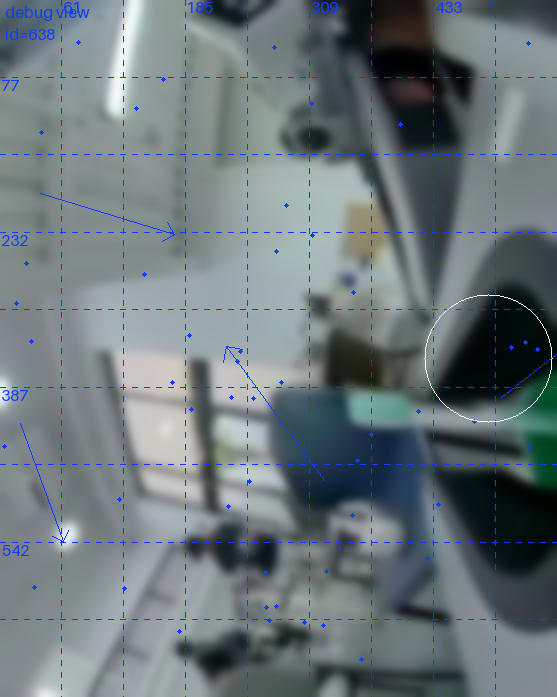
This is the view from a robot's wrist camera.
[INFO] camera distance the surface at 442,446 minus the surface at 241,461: -3.41 meters
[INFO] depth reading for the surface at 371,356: 1.21 meters
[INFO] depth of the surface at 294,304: 3.49 meters
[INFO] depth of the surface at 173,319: 3.80 meters
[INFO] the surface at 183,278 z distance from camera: 3.64 meters
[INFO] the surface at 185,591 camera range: 4.03 meters
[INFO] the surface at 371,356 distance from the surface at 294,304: 2.35 meters
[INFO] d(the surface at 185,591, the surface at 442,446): 5.76 meters
